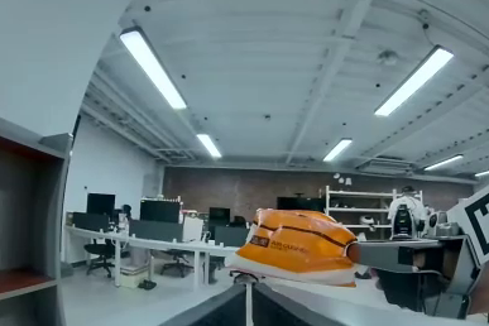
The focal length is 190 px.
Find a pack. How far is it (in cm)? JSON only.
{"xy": [295, 247], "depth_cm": 19.5}
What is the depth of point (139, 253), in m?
2.614
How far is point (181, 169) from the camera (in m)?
5.068
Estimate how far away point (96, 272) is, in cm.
262.4
